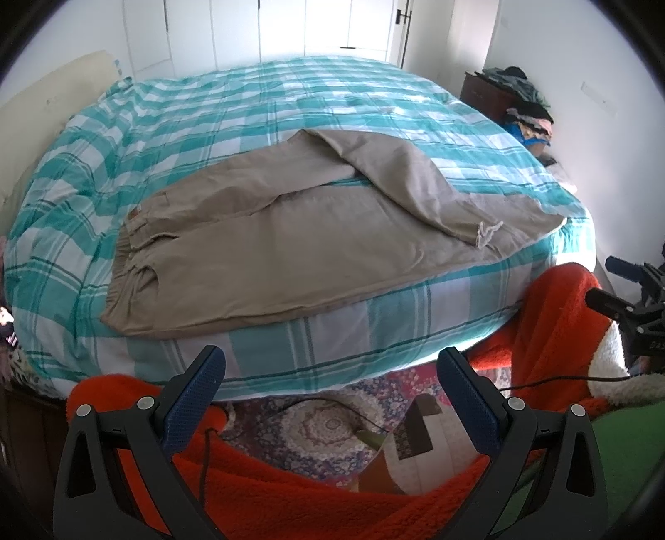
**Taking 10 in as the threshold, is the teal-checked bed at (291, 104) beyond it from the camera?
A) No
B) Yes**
B

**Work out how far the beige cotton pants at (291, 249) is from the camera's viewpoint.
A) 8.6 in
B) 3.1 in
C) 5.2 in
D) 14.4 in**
D

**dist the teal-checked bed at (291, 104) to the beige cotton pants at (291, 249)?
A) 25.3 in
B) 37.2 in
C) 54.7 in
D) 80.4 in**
A

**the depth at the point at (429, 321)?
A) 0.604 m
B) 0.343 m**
B

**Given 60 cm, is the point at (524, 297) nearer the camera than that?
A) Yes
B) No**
A

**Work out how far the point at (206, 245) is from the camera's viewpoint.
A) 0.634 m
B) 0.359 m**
B

